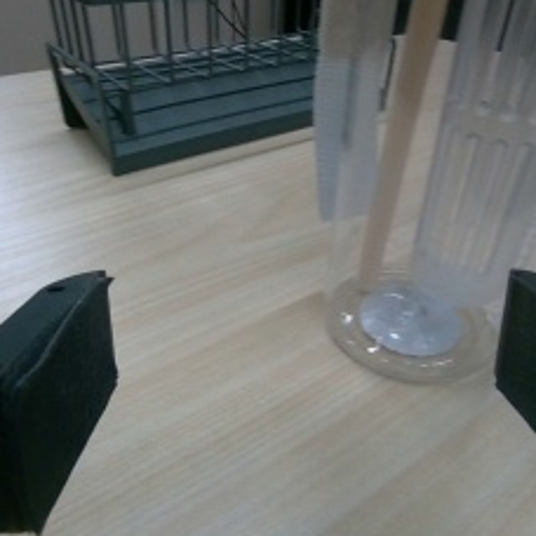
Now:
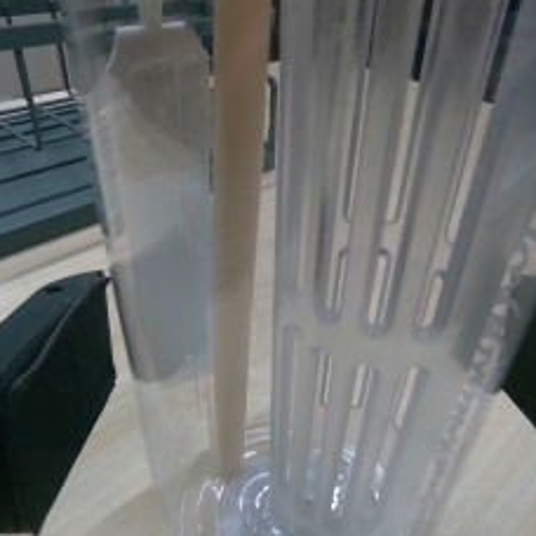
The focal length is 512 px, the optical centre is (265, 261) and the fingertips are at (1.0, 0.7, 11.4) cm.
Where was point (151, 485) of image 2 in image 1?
[321, 289]
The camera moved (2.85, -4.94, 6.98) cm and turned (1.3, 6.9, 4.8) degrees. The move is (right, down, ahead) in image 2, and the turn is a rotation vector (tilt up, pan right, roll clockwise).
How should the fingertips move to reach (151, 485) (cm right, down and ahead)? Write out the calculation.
Same point in image 1: (321, 289)
Lens distortion: small
With the camera's turn undone = (321, 289) rotated by (-1.3, -6.9, -4.8) degrees = (262, 298)
Disparity in y = 298 − 485 = -187 px
Pixels from centre = 298 − 261 = 37 px
Depth = (focal length × move down − pixels from centre × move ahead) / disparity = (512 × (-4.94) − 37 × 6.98) / (-187) = (-2529.28 − 258.26) / (-187) = -2787.54 / (-187) = 14.9 cm
Right of the camera = (x − centre x) × depth / focal length = (151 − 265) × 14.9 / 512 = -3.3 cm
Down from the camera = (y − centre y) × depth / focal length = (485 − 261) × 14.9 / 512 = 6.5 cm
Offset = (right, down, depth) − fingertips = (-3.3, 6.5, 14.9) − (1.0, 0.7, 11.4) = (-4.3, 5.8, 3.5) cm
Between the fingers? no
